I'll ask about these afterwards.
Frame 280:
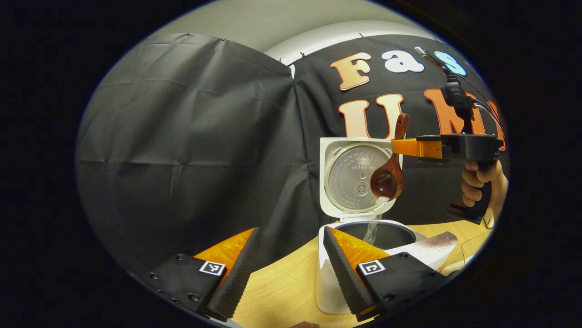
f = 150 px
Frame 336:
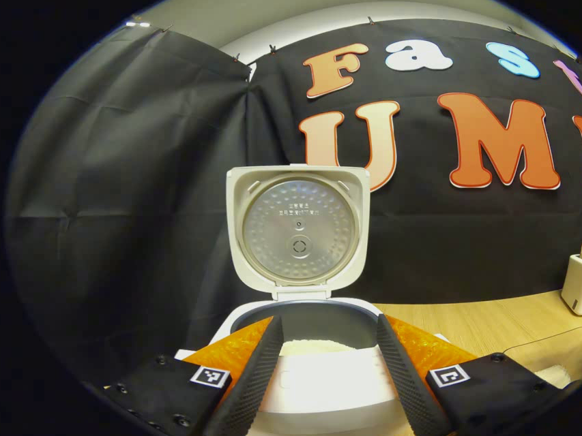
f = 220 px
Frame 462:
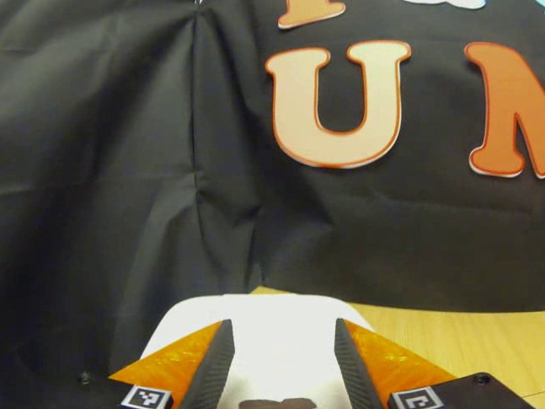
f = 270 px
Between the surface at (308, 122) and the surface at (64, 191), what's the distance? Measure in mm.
Estimated: 514 millimetres.

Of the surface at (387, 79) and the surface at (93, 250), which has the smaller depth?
Should be the surface at (387, 79).

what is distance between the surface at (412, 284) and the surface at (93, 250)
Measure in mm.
Straight line: 641 millimetres.

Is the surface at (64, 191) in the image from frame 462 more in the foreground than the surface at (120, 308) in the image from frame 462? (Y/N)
Y

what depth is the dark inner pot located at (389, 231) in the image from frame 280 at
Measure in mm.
294 millimetres, roughly.

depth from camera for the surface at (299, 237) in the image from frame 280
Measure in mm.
795 millimetres from the camera.

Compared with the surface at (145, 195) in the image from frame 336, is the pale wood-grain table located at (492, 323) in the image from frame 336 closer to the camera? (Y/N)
Y

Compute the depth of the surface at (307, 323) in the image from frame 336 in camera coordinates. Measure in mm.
About 334 millimetres from the camera.

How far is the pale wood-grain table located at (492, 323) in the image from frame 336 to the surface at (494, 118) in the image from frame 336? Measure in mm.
Straight line: 637 millimetres.

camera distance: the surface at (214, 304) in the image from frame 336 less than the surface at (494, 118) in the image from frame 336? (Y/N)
N

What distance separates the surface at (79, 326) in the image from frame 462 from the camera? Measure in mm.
About 419 millimetres from the camera.

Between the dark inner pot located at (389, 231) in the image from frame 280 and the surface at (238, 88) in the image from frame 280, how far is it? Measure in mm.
Roughly 963 millimetres.

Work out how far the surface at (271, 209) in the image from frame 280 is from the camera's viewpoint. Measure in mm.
Roughly 734 millimetres.

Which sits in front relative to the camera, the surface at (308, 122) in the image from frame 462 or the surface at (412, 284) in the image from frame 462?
The surface at (412, 284) in the image from frame 462 is nearer the lens.

